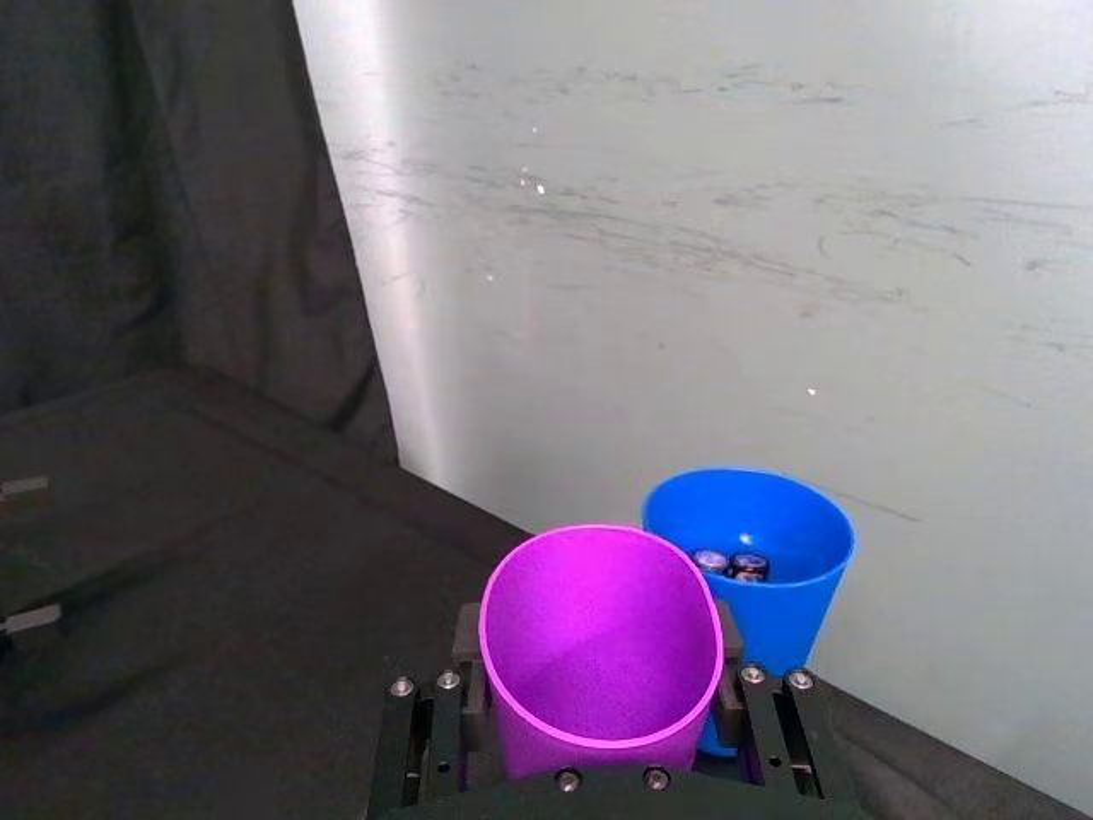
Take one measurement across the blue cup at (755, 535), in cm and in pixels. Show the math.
Real span ≈ 6.3 cm
Edges: (703, 469), (823, 620)
Span in the image = sqrt((823 - 703)^2 + (620 - 469)^2) = 193 px
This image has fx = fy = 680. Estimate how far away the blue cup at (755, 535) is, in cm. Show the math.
Distance from the camera = focal length * real span / span in the image = 680 * 6.3 / 193 = 22.2 cm
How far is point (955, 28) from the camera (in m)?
0.43
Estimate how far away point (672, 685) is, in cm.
16.5
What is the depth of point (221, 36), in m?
0.69
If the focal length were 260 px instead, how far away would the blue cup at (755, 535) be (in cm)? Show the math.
Distance from the camera = focal length * real span / span in the image = 260 * 6.3 / 193 = 8.5 cm
